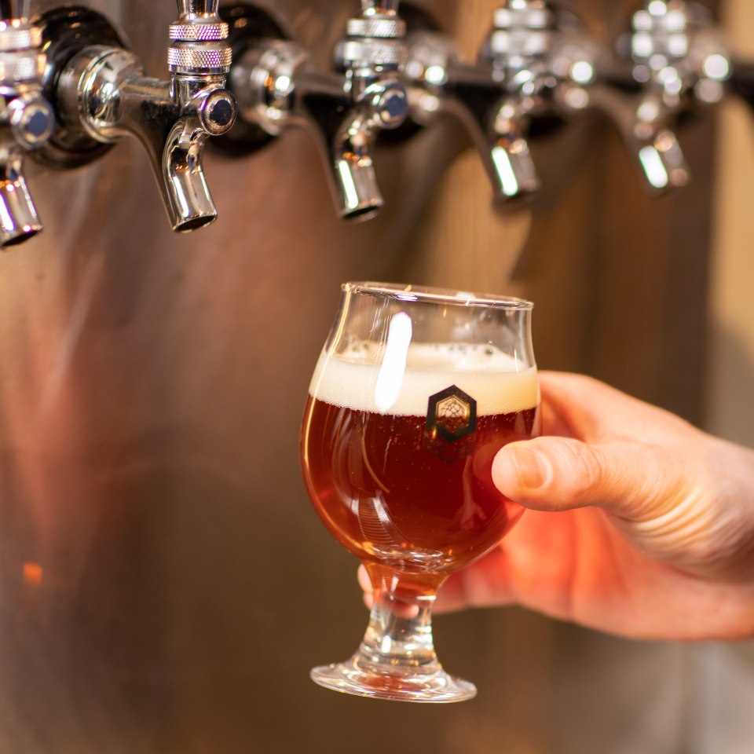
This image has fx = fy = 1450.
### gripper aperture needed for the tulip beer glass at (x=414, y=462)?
about 8.2 centimetres

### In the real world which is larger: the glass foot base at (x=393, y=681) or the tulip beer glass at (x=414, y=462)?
the tulip beer glass

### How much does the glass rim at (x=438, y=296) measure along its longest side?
about 6.8 centimetres

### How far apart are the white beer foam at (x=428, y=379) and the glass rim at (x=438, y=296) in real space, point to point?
about 2.9 centimetres

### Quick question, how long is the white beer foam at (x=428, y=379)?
about 7.9 centimetres

